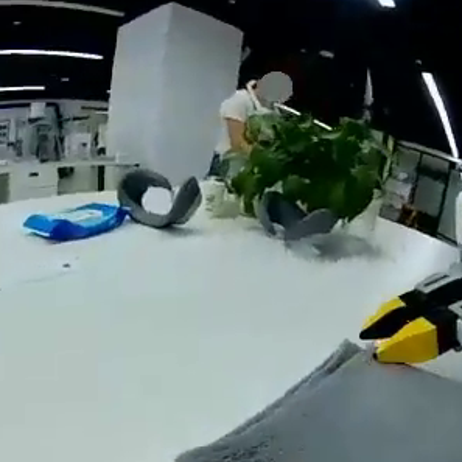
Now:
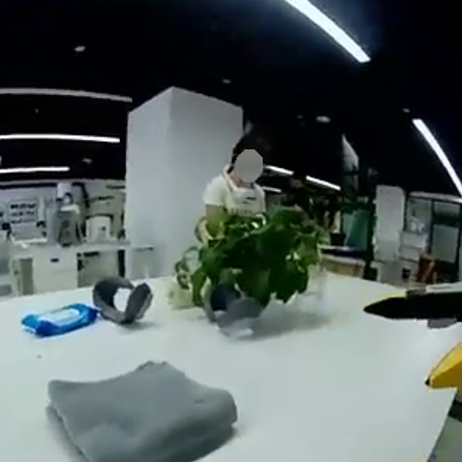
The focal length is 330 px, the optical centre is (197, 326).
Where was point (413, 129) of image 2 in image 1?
[420, 81]
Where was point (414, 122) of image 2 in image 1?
[423, 74]
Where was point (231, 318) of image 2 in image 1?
[298, 232]
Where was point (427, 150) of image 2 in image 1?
[428, 103]
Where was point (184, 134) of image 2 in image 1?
[180, 51]
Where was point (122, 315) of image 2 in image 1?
[159, 217]
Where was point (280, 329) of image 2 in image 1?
[337, 252]
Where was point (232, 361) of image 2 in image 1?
[327, 281]
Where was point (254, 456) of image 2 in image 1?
hidden
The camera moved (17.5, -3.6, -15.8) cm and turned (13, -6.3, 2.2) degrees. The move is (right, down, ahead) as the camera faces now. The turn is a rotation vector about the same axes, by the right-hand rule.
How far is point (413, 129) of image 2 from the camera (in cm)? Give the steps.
In image 1: (420, 81)
Lens distortion: too large to triangulate
Depth by eye ~ 298.6 cm
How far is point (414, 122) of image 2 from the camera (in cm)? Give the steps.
In image 1: (423, 74)
Lens distortion: too large to triangulate
Depth by eye ~ 278.6 cm
